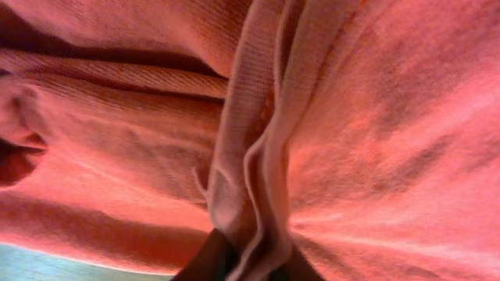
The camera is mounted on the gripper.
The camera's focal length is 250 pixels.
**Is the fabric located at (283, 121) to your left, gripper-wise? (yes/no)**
no

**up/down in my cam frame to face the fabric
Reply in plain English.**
Up from the camera's view.

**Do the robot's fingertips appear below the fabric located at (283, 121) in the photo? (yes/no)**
Yes.

